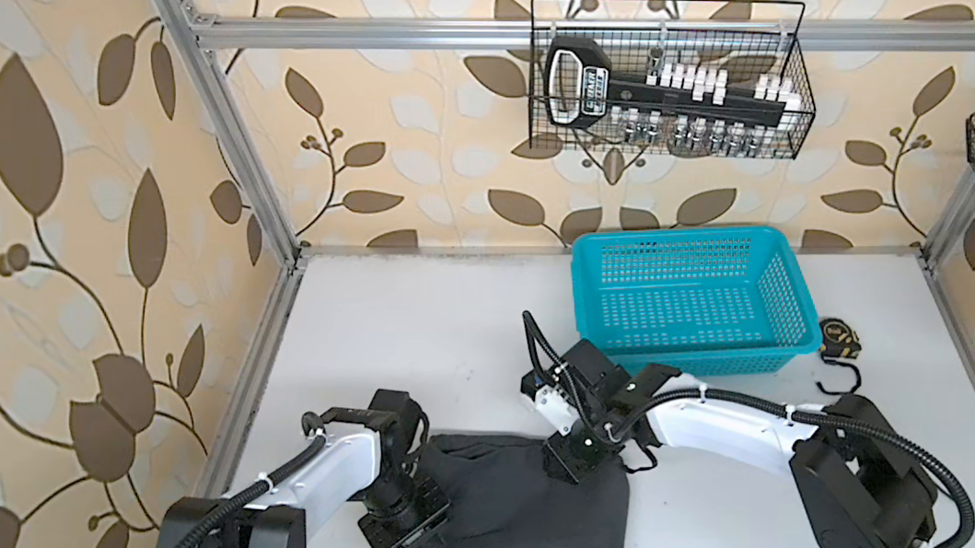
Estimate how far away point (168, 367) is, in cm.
92.4
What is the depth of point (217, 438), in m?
1.050
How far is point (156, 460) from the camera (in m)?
0.885
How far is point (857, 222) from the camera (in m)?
1.214
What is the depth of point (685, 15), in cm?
93.2
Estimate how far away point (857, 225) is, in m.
1.219
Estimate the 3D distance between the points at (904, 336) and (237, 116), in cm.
111.5
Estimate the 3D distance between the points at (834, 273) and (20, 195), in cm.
116.4
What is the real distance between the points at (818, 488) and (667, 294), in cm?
67.3
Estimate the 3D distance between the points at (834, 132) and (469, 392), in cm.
70.3
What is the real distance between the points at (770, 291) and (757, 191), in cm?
18.3
